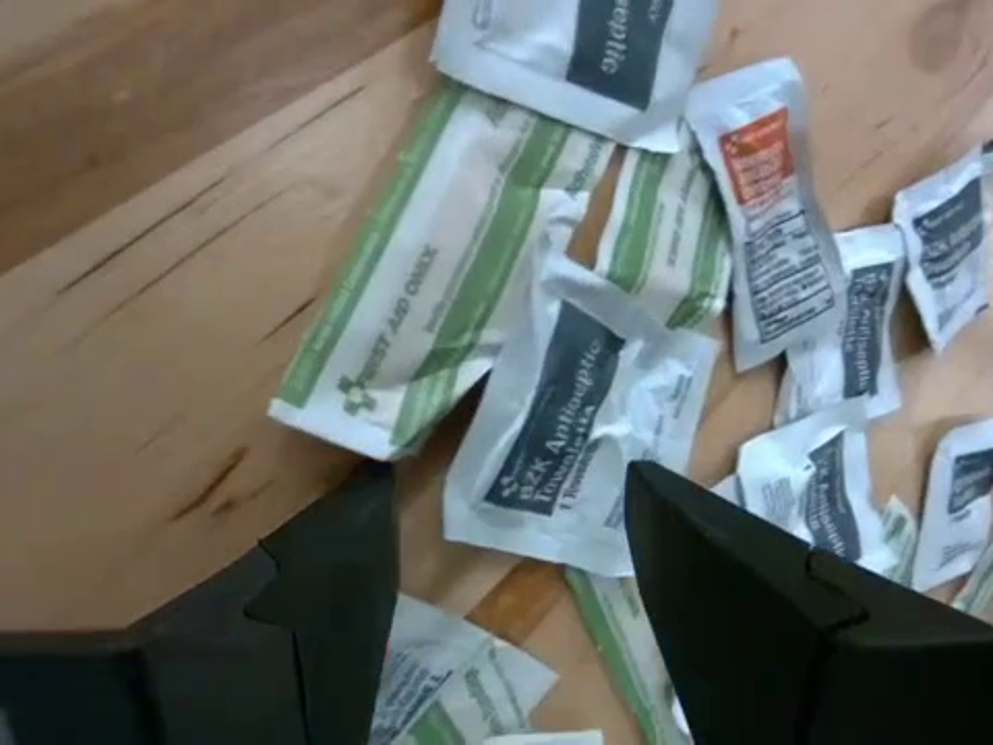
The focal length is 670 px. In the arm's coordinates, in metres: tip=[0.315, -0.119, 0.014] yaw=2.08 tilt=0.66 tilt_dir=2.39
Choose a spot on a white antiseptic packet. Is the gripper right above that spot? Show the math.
White antiseptic packet: pixel (572, 433)
Where the gripper would land: (512, 490)
Gap right in the picture ≈ 0.014 m
Gap up in the picture ≈ 0.008 m
Picture right, in the arm's axes = (cos(yaw), sin(yaw)) = (cos(2.08), sin(2.08)) = (-0.487, 0.873)
Picture up, in the arm's axes = (-sin(yaw), cos(yaw)) = (-0.873, -0.487)
Move = gap right × picture right + gap up × picture up = 0.014 × (-0.487, 0.873) + 0.008 × (-0.873, -0.487) = (-0.014, 0.008) m
New position = tip + move = (0.315, -0.119) + (-0.014, 0.008) = (0.301, -0.111) m
Length of the move = √((-0.014)² + 0.008²) = 0.016 m
Lined up (within 0.02 m)? 0.016 < 0.02, so yes
